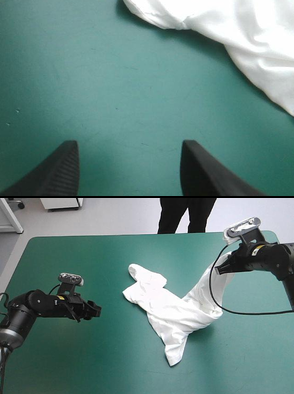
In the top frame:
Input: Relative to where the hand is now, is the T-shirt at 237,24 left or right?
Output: right
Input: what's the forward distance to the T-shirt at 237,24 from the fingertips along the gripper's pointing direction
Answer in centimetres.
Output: 17.1 centimetres
